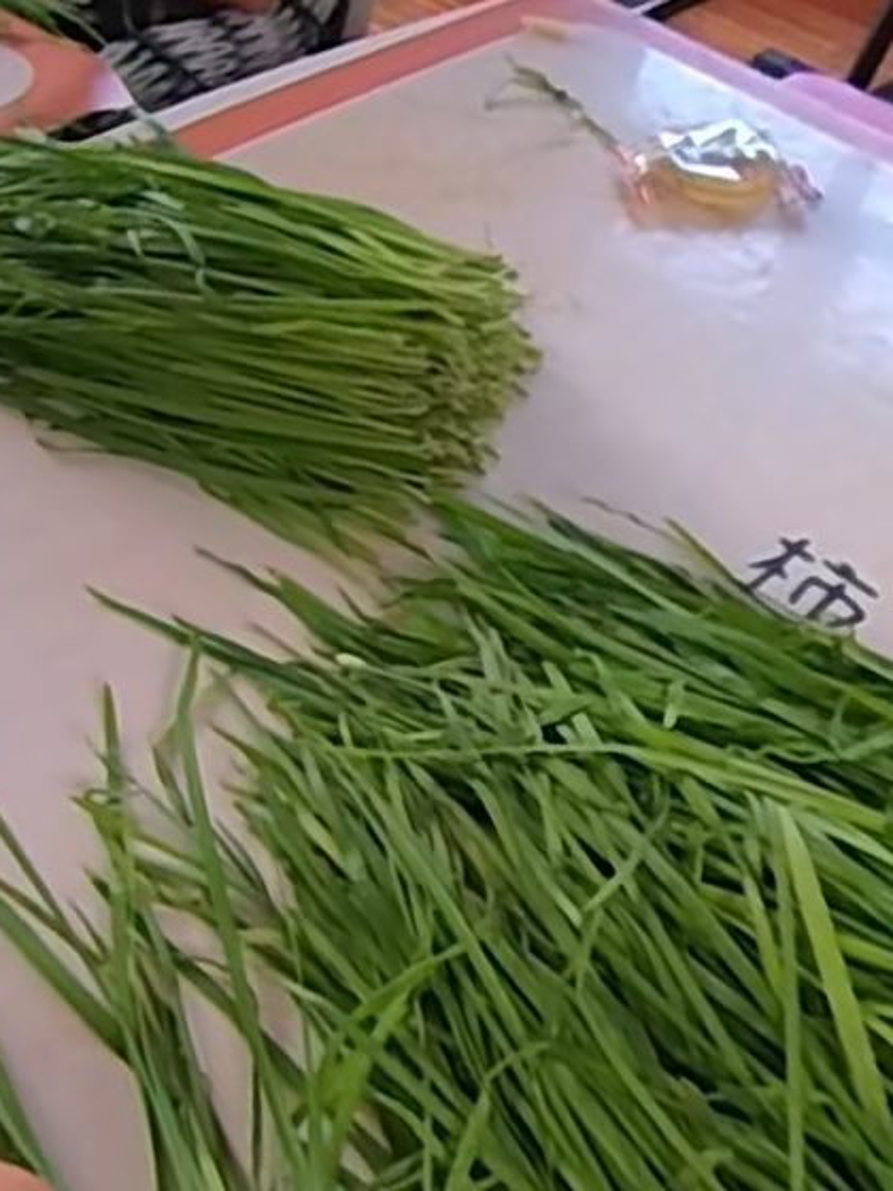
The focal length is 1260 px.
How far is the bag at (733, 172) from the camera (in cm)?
70.9
